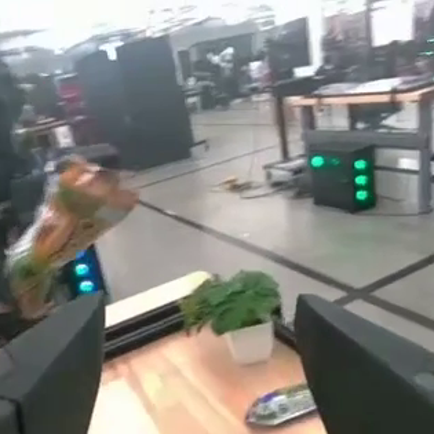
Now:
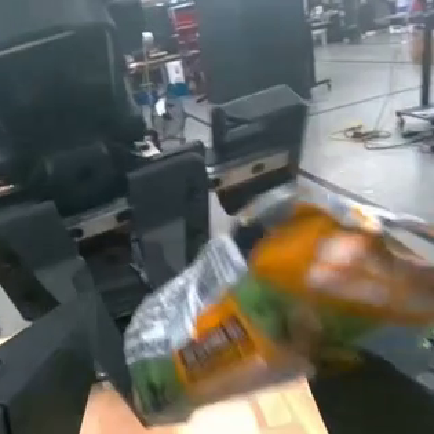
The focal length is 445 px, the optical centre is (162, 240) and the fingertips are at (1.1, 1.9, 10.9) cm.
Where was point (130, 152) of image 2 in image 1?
[14, 174]
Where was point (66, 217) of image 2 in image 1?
out of view
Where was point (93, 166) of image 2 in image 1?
out of view
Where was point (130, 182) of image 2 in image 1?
[11, 187]
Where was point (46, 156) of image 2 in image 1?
out of view
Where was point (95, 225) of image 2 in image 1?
out of view
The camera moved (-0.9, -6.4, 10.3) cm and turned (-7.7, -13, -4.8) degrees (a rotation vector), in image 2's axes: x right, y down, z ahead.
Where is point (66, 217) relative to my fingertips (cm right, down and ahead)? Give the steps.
Match in image 1: out of view, so can't triangulate
Depth ≈ 17.0 cm
Right of the camera = (x - centre x) * depth / focal length = (66 - 162) * 17.0 / 445 = -3.7 cm
Down from the camera = (y - centre y) * depth / focal length = (217 - 240) * 17.0 / 445 = -0.9 cm
Offset = (right, down, depth) - fingertips = (-3.7, -0.9, 17.0) - (1.1, 1.9, 10.9) = (-4.8, -2.8, 6.1) cm
Between the fingers? no
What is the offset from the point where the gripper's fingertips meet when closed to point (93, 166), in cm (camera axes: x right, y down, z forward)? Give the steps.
Match in image 1: out of view, so can't triangulate
Depth ≈ 16.7 cm
Right of the camera = (x - centre x) * depth / focal length = (93 - 162) * 16.7 / 445 = -2.6 cm
Down from the camera = (y - centre y) * depth / focal length = (166 - 240) * 16.7 / 445 = -2.8 cm
Offset = (right, down, depth) - fingertips = (-2.6, -2.8, 16.7) - (1.1, 1.9, 10.9) = (-3.7, -4.7, 5.8) cm
Between the fingers? no
